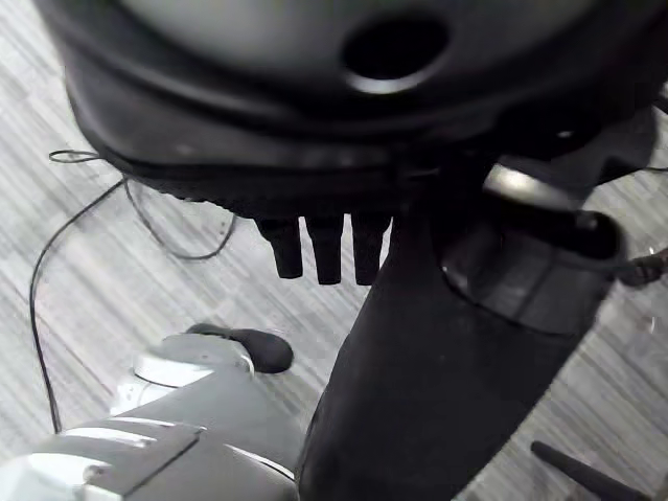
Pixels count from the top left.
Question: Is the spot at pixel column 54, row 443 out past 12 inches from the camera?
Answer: No

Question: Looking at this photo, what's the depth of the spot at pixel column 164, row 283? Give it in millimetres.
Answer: Roughly 632 millimetres

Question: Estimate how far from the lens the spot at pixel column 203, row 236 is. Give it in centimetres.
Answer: Roughly 64.0 centimetres

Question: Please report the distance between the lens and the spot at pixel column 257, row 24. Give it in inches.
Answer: Roughly 2.0 inches

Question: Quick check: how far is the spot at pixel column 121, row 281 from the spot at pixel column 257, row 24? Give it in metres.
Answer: Roughly 0.710 metres

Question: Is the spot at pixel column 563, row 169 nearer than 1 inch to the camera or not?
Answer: No

